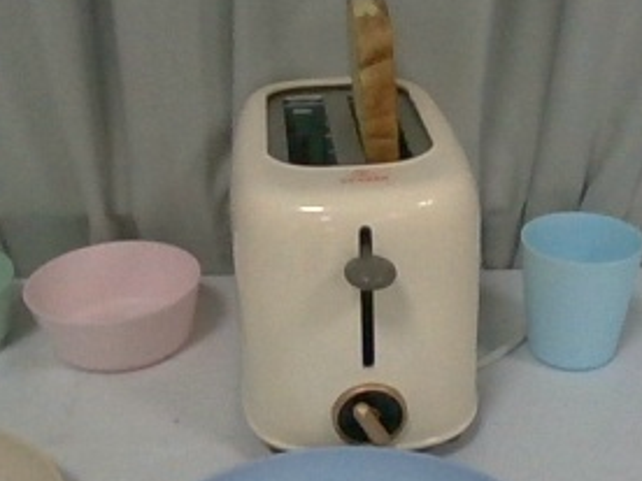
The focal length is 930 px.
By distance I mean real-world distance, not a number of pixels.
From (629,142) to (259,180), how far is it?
309mm

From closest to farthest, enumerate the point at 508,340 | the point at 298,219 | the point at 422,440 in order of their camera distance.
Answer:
1. the point at 298,219
2. the point at 422,440
3. the point at 508,340

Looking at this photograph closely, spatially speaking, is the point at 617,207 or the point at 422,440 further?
the point at 617,207

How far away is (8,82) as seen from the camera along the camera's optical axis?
660 mm

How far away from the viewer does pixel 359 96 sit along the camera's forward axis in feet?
1.682

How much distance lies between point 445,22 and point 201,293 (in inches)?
10.72

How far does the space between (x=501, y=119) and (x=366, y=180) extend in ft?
0.761

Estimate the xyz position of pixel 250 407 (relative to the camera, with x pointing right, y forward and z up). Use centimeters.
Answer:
(-4.0, 52.3, -9.6)

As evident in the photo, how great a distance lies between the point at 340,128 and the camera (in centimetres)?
55.9

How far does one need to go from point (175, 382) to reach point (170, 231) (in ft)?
0.466

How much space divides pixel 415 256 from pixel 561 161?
0.253m

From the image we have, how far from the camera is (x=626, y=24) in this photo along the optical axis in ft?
2.024

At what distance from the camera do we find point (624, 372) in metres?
0.600

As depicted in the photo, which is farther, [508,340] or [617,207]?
[617,207]

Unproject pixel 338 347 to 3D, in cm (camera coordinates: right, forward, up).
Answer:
(0.9, 47.4, -5.5)

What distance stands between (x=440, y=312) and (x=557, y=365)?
0.536 feet

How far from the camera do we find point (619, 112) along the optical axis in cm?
65.2

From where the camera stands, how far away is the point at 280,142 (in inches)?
20.58

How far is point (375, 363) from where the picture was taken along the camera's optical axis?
0.481 meters

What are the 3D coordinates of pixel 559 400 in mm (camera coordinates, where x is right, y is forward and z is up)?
(149, 573, -101)

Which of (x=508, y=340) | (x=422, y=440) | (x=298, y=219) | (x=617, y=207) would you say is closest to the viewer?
(x=298, y=219)

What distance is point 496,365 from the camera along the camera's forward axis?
2.004ft

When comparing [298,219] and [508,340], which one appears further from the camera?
[508,340]
